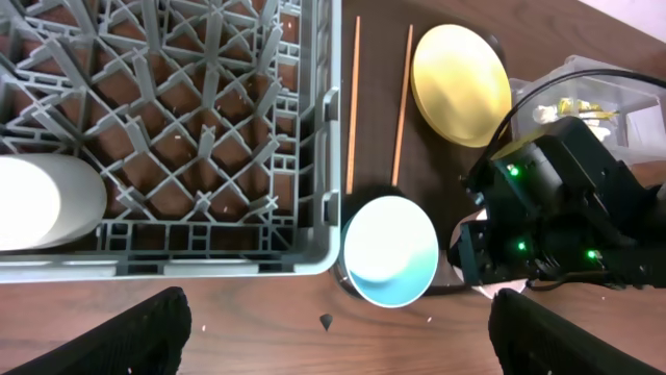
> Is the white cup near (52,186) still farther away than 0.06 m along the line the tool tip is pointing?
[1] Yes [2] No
1
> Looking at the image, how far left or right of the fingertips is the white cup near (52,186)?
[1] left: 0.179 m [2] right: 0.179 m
1
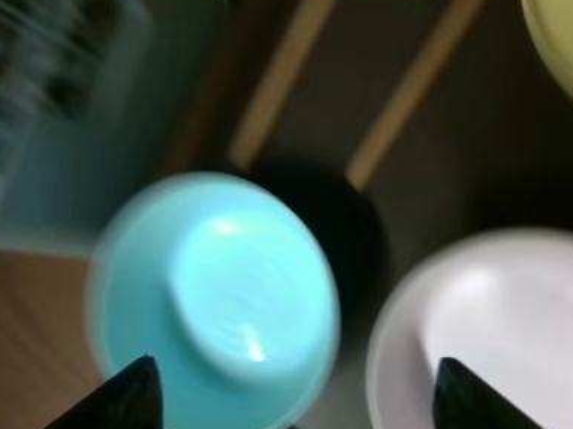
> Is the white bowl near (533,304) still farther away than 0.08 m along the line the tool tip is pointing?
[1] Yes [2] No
1
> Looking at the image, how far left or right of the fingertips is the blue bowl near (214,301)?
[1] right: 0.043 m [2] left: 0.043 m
2
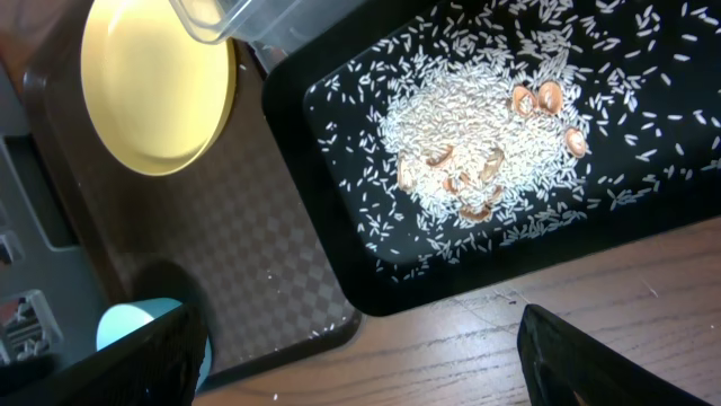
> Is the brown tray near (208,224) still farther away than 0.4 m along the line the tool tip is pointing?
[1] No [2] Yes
1
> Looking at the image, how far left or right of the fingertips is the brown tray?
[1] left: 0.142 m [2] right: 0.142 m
1
